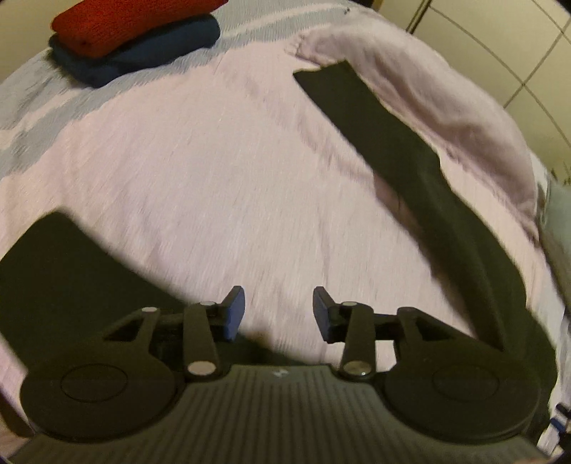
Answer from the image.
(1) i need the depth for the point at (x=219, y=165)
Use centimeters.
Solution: About 28.3 cm.
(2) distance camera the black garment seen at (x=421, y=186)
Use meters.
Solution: About 0.352 m.
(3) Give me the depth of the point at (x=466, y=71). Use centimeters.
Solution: About 125.9 cm.
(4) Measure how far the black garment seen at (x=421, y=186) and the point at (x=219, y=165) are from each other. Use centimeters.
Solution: About 28.1 cm.
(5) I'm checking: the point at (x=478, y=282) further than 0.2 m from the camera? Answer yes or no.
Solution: Yes.
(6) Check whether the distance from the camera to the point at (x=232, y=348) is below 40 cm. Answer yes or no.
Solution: Yes.
